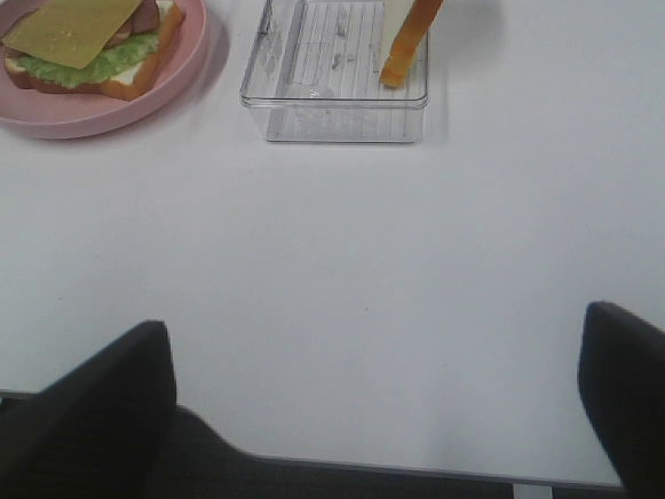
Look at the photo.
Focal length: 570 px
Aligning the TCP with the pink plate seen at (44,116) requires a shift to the left.
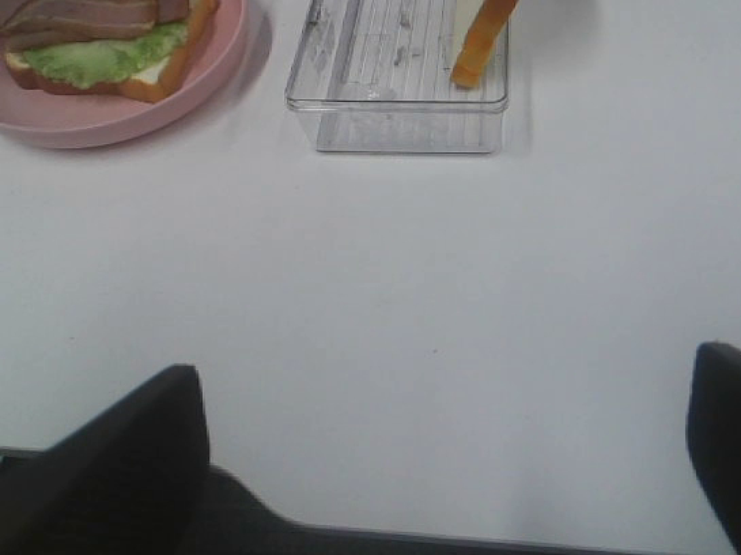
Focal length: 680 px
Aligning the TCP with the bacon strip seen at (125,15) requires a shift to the left.
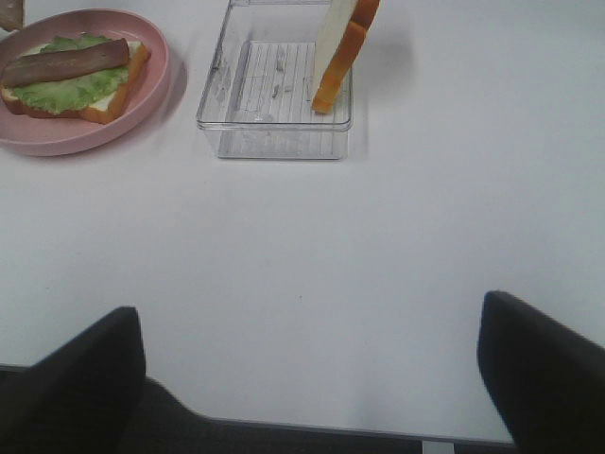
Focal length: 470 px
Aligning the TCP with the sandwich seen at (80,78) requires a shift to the left.
